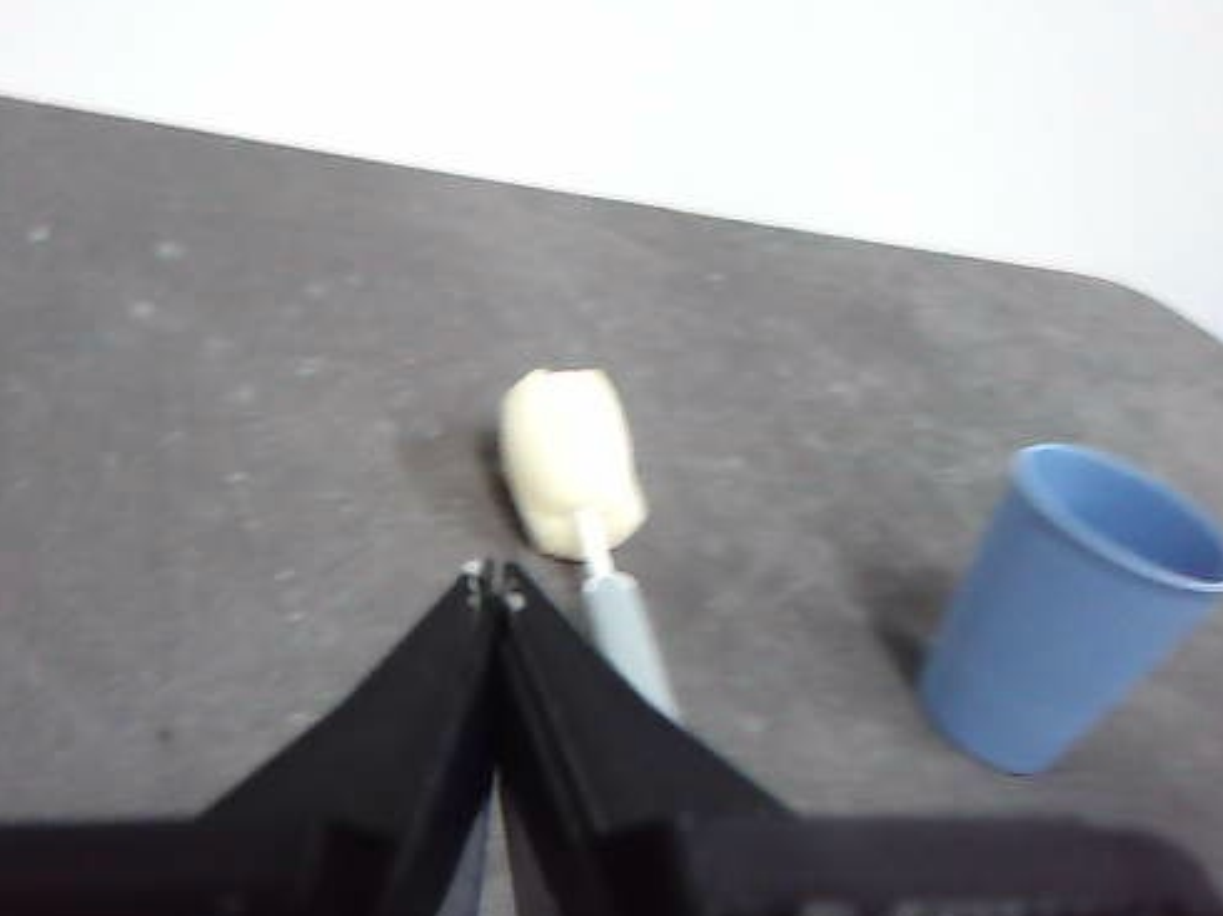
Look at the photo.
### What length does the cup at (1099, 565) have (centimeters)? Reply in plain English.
Probably 12.7cm.

